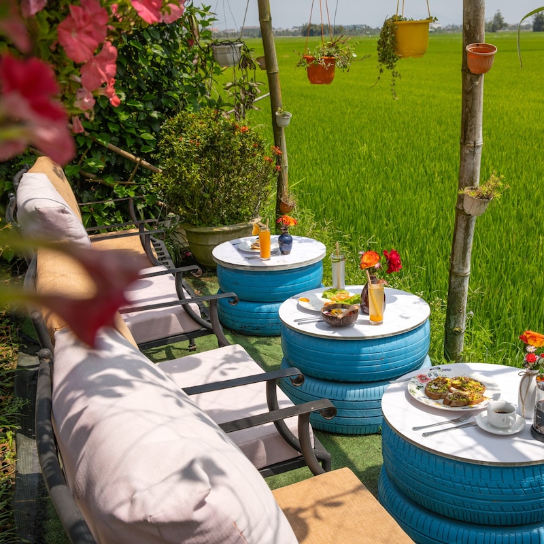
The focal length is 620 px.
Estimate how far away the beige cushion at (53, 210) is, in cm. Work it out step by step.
Opposite edges: (28, 172), (87, 247)
Real size ≈ 37.8 cm
Size in pixels = √((87 - 28)² + (247 - 172)²) = 95 px
Depth = focal length · real size / size in pixels = 620 · 37.8 / 95 = 246.7 cm
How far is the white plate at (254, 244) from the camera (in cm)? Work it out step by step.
Opposite edges: (233, 245), (278, 245)
Real size ≈ 33.0 cm
Size in pixels = 278 - 233 = 45 px
Depth = focal length · real size / size in pixels = 620 · 33.0 / 45 = 454.7 cm
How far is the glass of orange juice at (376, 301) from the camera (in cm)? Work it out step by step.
Opposite edges: (375, 283), (377, 324)
Real size ≈ 20.6 cm
Size in pixels = √((377 - 375)² + (324 - 283)²) = 41 px
Depth = focal length · real size / size in pixels = 620 · 20.6 / 41 = 311.5 cm
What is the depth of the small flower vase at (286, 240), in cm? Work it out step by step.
Opposite edges: (285, 225), (285, 255)
Real size ≈ 20.7 cm
Size in pixels = 255 - 225 = 30 px
Depth = focal length · real size / size in pixels = 620 · 20.7 / 30 = 427.8 cm
